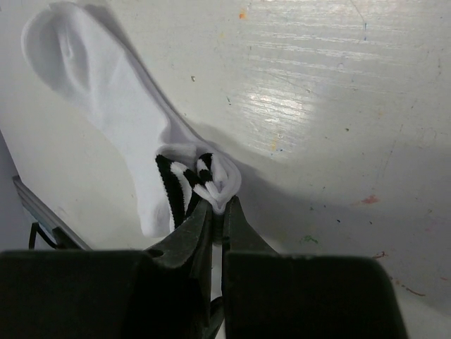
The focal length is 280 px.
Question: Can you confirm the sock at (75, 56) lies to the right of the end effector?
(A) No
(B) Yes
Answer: (A) No

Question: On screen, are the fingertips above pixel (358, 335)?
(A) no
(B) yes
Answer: (B) yes

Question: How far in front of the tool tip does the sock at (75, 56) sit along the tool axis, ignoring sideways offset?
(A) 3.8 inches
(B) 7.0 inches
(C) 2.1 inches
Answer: (A) 3.8 inches

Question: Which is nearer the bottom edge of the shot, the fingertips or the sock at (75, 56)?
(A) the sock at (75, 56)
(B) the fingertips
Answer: (B) the fingertips

